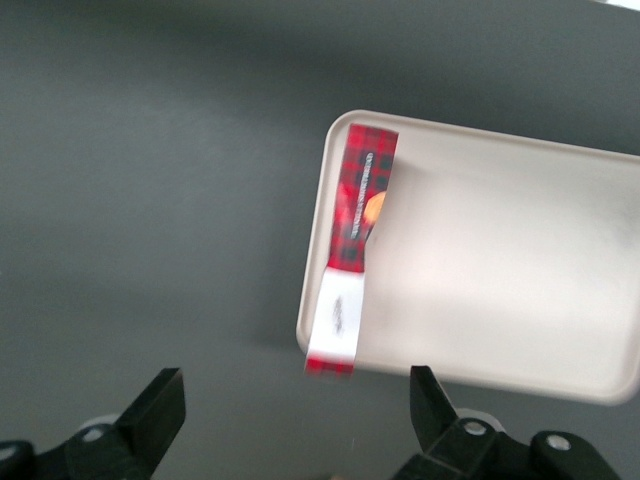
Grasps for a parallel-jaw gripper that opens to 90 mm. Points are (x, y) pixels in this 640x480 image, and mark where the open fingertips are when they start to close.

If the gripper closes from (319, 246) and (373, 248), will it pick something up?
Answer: Yes

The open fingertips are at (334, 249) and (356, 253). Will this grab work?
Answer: No

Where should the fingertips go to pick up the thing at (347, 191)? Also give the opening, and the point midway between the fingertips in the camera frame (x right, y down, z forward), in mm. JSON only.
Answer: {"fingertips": [[315, 245], [375, 256]], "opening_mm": 54, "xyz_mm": [20, 5, 342]}

